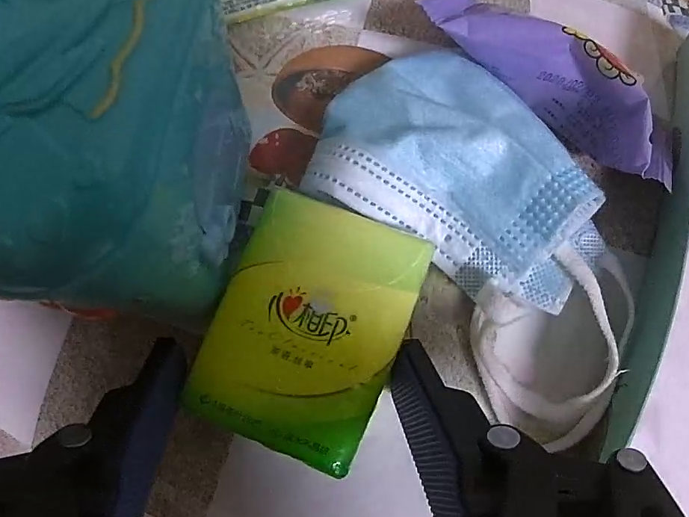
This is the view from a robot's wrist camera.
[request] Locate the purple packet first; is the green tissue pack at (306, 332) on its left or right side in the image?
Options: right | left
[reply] left
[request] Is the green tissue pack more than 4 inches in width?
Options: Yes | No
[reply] No
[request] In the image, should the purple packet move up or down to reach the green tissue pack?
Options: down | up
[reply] down
